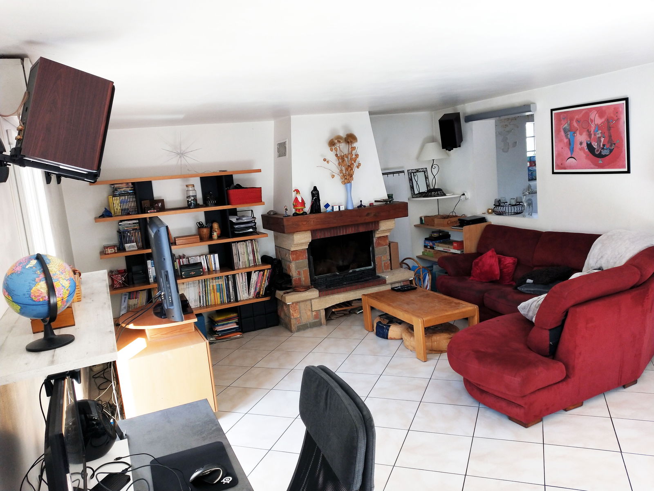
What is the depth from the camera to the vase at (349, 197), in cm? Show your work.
Edges: (348, 183), (349, 209)
Real size across the view ~ 32.0 cm
Size in the image = sqrt((349 - 348)**2 + (209 - 183)**2) = 26 px
Focal length ~ 430 px
Distance from the camera = focal length * real size / size in the image = 430 * 32.0 / 26 = 529.2 cm
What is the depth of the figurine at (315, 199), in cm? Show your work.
Edges: (313, 186), (315, 213)
Real size across the view ~ 30.2 cm
Size in the image = sqrt((315 - 313)**2 + (213 - 186)**2) = 27 px
Distance from the camera = focal length * real size / size in the image = 430 * 30.2 / 27 = 481.0 cm
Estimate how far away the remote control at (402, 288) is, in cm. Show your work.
Edges: (391, 290), (417, 286)
Real size across the view ~ 29.2 cm
Size in the image = sqrt((417 - 391)**2 + (290 - 286)**2) = 26 px
Distance from the camera = focal length * real size / size in the image = 430 * 29.2 / 26 = 482.9 cm
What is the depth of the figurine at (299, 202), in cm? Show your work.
Edges: (296, 189), (300, 215)
Real size across the view ~ 28.7 cm
Size in the image = sqrt((300 - 296)**2 + (215 - 189)**2) = 26 px
Distance from the camera = focal length * real size / size in the image = 430 * 28.7 / 26 = 474.7 cm
